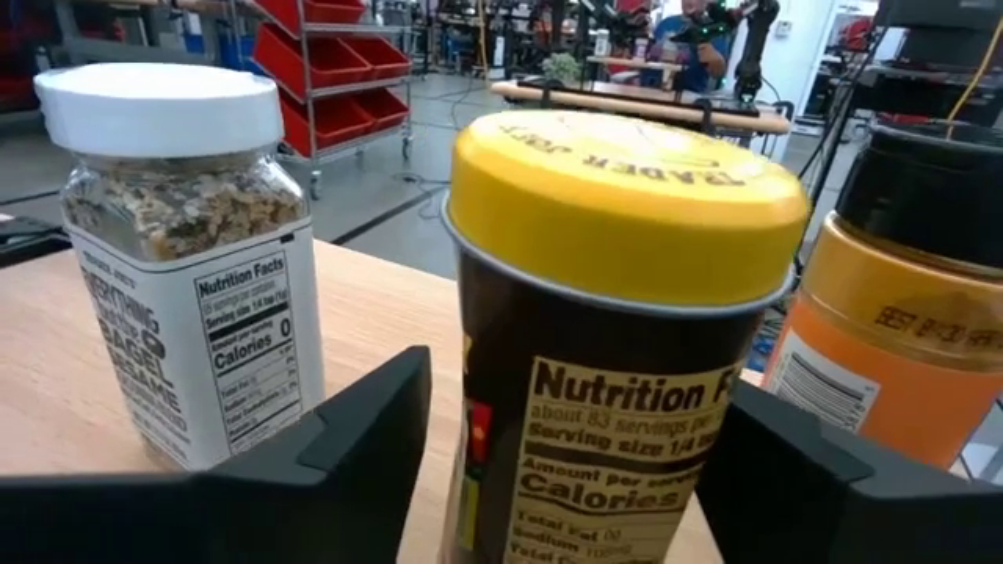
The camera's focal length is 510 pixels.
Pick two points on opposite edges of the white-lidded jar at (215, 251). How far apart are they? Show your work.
Actual size ≈ 5.7 cm
Endpoints: (83, 279), (311, 232)
Size in the image = √((311 - 83)² + (279 - 232)²) = 233 px
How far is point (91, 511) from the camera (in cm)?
3.5
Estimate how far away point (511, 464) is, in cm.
7.6
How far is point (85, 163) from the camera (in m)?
0.11
